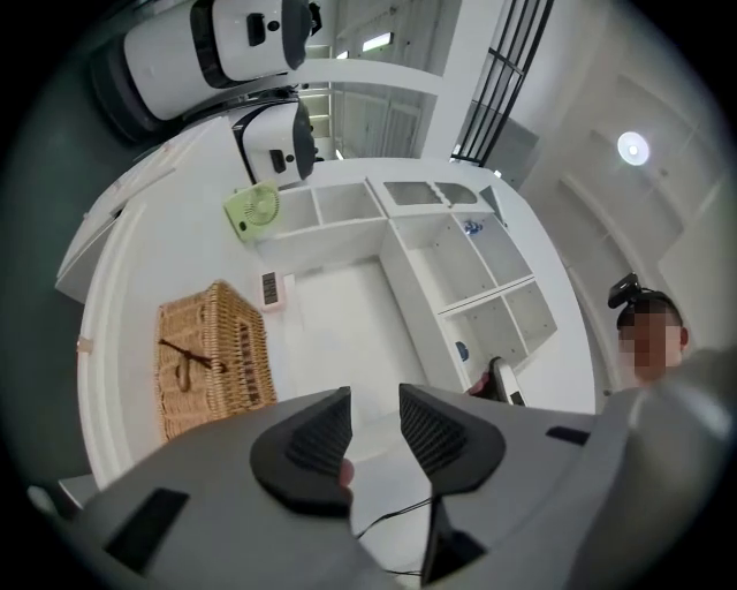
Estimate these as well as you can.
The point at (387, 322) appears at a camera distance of 29.3 in.
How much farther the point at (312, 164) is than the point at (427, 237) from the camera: 5.4 in.
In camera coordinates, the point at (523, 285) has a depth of 23.7 in.
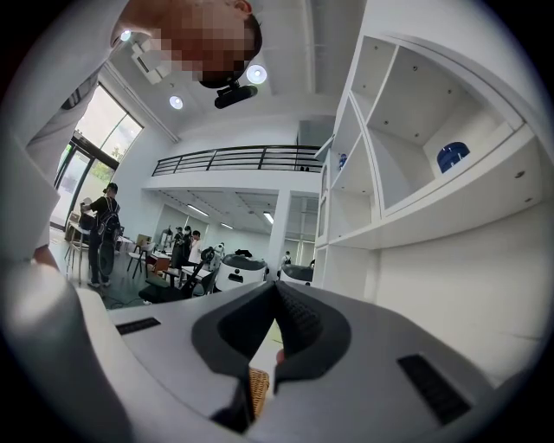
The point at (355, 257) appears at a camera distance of 22.6 in.
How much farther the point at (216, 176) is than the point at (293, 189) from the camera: 16.3 in.
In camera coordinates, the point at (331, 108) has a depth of 112.0 in.
